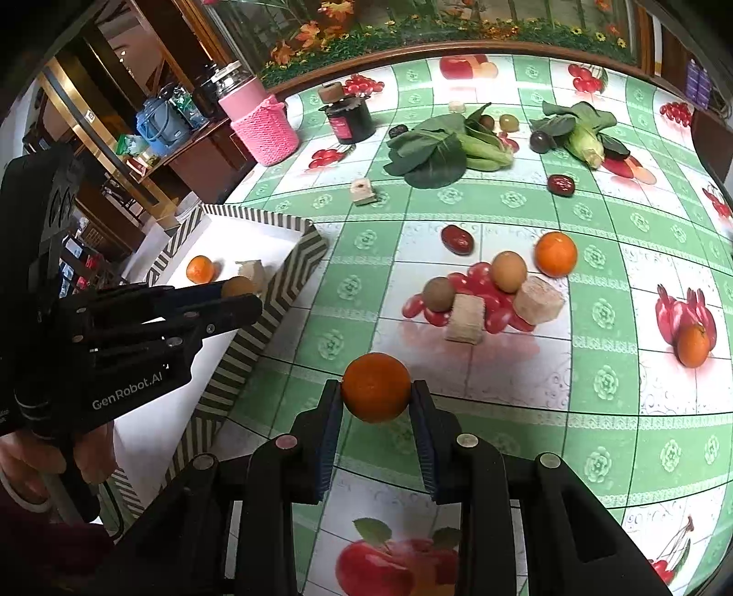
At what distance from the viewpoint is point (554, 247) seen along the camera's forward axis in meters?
0.15

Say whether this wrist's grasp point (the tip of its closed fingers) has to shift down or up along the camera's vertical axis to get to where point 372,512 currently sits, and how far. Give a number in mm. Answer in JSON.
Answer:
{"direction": "down", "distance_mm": 82}

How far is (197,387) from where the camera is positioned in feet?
0.71

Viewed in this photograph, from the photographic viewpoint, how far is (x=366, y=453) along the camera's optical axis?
0.530 feet

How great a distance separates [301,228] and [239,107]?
0.26 meters

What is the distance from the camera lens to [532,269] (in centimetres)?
18.1

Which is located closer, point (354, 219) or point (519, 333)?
point (519, 333)

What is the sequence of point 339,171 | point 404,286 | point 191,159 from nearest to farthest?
point 404,286
point 339,171
point 191,159

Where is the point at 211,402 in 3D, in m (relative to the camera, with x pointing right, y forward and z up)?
(-0.122, 0.180, -0.065)

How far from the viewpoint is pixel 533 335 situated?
0.16 m

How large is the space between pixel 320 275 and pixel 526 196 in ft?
0.65

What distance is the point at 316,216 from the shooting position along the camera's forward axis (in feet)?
0.91

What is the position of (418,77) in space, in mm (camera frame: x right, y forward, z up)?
(71, 331, 384)

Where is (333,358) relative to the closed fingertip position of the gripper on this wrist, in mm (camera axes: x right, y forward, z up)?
(-30, 69, 6)

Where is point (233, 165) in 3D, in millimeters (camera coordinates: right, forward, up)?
(-715, 1163, 769)

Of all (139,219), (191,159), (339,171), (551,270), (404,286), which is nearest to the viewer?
(551,270)

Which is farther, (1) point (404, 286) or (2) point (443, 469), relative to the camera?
(1) point (404, 286)

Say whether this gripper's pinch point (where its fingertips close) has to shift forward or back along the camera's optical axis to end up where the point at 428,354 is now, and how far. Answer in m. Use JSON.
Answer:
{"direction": "forward", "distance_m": 0.050}

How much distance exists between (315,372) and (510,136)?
0.33 m

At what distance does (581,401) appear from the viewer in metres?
0.13

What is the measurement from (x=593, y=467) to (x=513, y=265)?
0.14m

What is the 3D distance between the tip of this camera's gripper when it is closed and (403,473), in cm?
6.3

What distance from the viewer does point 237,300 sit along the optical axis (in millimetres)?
143

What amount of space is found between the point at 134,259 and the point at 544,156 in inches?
148.51

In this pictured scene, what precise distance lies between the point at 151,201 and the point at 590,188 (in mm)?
2419

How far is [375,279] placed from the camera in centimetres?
21.8

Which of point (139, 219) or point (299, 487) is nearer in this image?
point (299, 487)
